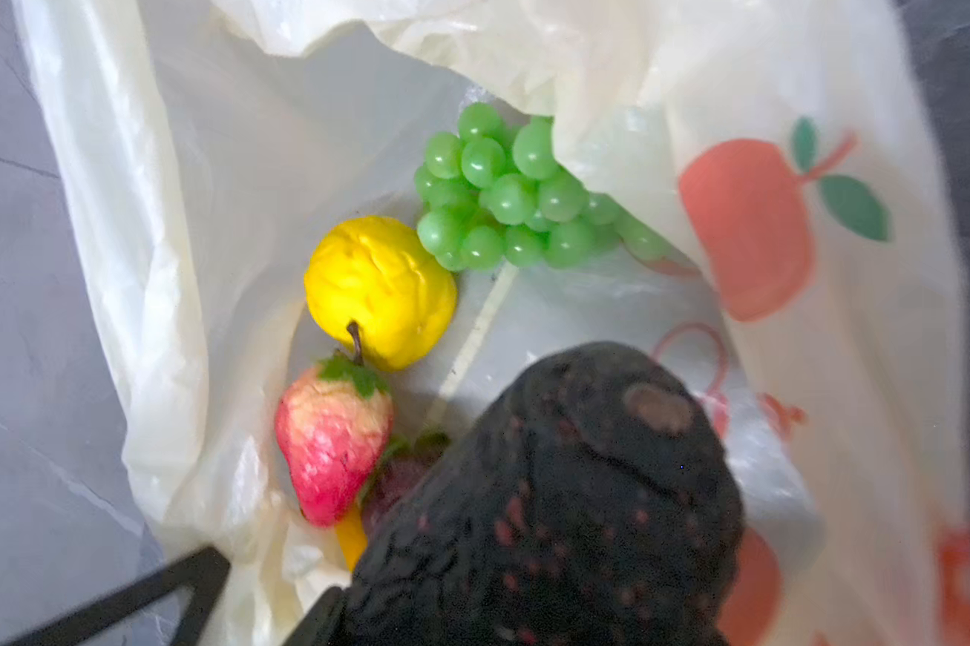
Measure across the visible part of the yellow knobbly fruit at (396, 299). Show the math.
Physical span: about 7.0 cm
Edges: (318, 245), (443, 332)
Span in the image = sqrt((443 - 318)^2 + (332 - 245)^2) = 152 px
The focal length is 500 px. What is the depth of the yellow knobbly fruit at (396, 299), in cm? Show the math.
Depth = focal length * physical span / span in the image = 500 * 7.0 / 152 = 23.0 cm
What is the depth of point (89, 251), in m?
0.14
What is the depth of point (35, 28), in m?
0.11
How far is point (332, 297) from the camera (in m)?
0.23
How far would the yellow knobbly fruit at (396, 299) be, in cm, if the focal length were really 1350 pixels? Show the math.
Depth = focal length * physical span / span in the image = 1350 * 7.0 / 152 = 62.2 cm
